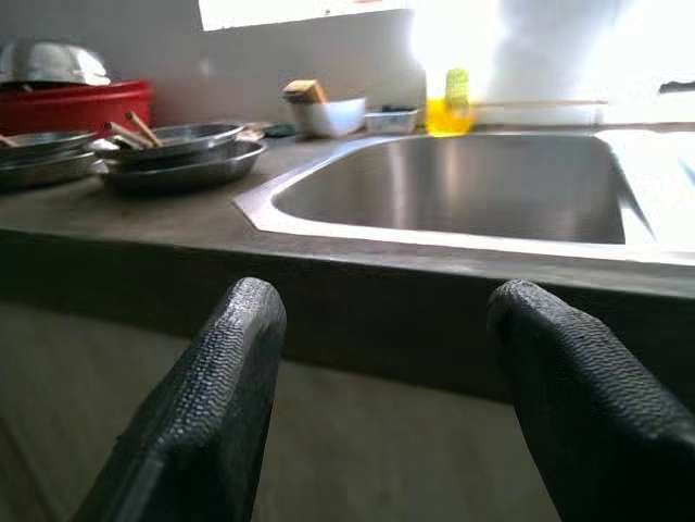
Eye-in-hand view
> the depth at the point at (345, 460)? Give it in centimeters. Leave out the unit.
34.2
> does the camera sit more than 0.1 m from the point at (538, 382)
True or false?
false
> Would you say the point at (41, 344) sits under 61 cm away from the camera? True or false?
true
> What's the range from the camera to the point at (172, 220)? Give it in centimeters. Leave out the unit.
35.3
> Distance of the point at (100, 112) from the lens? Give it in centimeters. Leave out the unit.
75.0
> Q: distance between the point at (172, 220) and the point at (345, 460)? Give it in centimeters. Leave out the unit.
23.4
